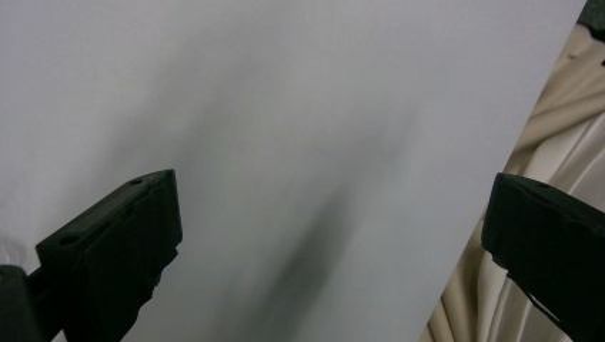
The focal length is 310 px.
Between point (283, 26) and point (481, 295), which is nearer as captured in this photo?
point (283, 26)

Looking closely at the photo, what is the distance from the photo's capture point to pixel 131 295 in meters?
0.068

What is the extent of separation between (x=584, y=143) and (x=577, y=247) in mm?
214

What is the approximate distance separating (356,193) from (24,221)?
0.538 feet

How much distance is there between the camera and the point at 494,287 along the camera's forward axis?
192mm

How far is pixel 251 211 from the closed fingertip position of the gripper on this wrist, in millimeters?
60

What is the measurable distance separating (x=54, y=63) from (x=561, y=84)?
32.9cm

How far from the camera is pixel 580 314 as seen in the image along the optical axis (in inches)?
2.51

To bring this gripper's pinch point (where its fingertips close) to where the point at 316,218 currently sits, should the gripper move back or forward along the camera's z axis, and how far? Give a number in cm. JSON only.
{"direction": "forward", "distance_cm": 4.9}

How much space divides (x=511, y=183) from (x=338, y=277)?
10.5 cm

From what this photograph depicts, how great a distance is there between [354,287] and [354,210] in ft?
0.132

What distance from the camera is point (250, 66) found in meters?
0.165

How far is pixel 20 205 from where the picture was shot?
0.488 feet

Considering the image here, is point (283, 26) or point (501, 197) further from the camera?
point (283, 26)

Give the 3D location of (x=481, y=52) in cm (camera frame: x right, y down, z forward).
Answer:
(10.4, -6.9, 17.8)

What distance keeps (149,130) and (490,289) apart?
221 mm

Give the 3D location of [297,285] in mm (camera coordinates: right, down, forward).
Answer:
(-3, 59, 159)

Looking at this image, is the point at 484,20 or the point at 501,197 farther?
the point at 484,20

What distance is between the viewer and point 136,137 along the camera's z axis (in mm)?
156

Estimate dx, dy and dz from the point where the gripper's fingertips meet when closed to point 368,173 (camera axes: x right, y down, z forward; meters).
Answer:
(0.026, -0.006, 0.054)

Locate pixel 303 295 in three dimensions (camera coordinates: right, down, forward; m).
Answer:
(0.000, 0.064, 0.159)

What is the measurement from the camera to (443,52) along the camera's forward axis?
0.176m

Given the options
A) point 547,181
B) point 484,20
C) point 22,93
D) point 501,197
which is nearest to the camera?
point 501,197

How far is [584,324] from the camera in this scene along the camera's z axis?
0.063 meters

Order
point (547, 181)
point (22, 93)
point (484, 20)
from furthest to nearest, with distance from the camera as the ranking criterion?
point (547, 181), point (484, 20), point (22, 93)

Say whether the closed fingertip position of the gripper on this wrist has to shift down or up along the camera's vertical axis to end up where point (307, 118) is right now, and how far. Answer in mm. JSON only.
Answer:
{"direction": "up", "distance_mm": 35}

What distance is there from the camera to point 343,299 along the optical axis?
0.528ft
